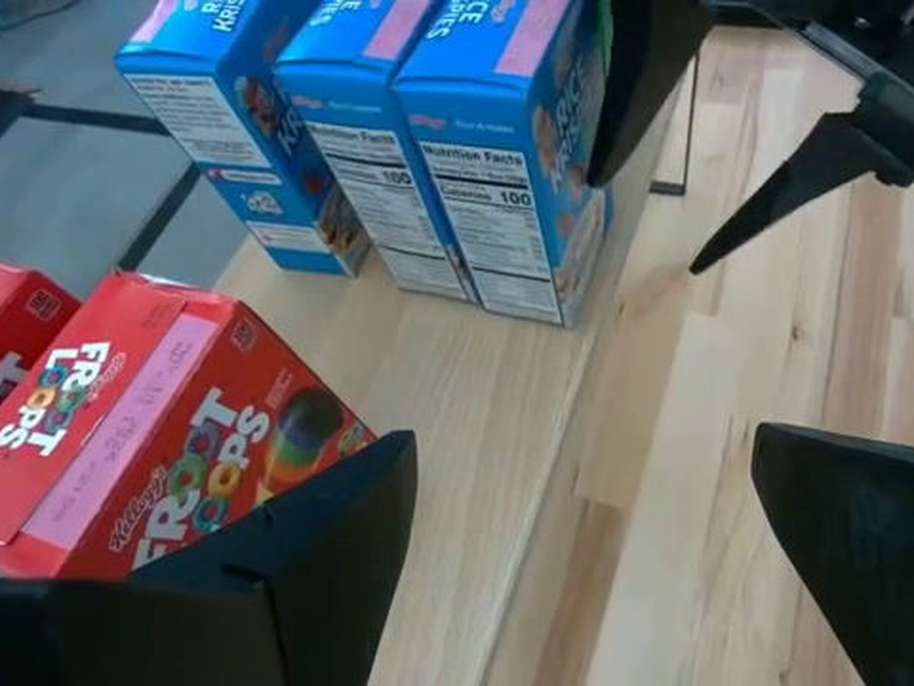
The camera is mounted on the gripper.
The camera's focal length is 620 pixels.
Measured at the fingertips, my distance to the blue cereal box at (197,58) is 195 mm.
